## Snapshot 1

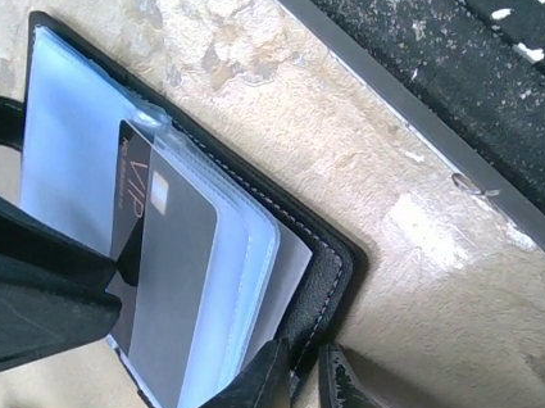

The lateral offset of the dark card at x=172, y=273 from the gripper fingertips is 4 centimeters left.
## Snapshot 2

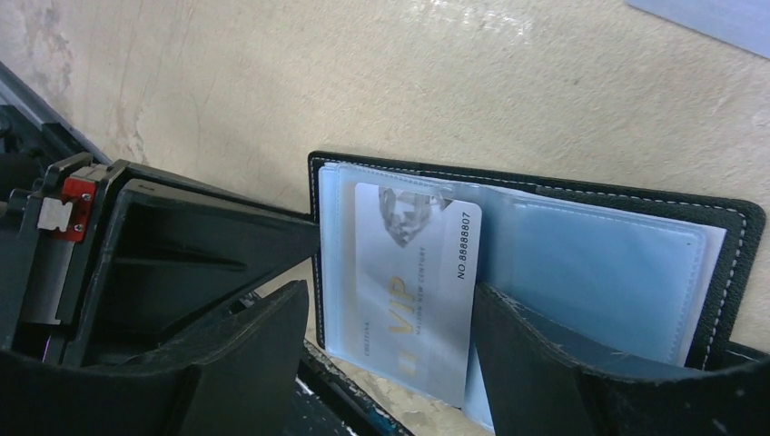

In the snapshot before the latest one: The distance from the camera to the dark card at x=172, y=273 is 17 centimeters.
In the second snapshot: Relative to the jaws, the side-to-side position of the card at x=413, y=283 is 1 centimeter right.
